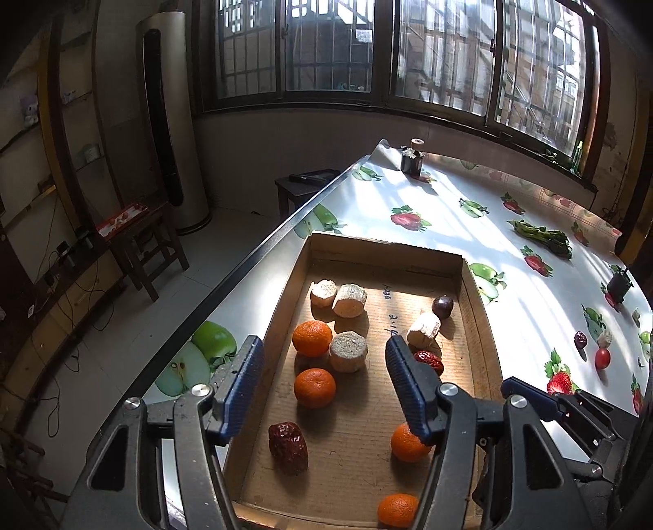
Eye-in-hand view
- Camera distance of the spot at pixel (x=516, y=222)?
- 410 mm
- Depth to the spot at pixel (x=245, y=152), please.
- 1530 mm
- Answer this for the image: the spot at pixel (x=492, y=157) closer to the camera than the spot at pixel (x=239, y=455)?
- Nope
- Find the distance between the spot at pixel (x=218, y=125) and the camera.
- 1446 mm
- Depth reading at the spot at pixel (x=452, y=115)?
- 1027 mm
